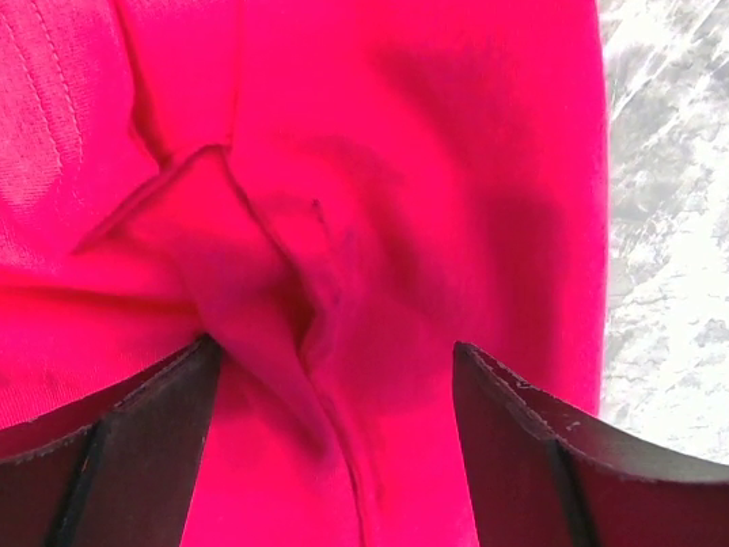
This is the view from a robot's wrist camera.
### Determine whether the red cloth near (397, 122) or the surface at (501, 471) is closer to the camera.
the surface at (501, 471)

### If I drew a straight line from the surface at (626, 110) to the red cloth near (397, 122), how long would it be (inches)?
~2.8 in

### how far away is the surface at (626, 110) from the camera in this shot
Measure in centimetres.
~15.5 cm

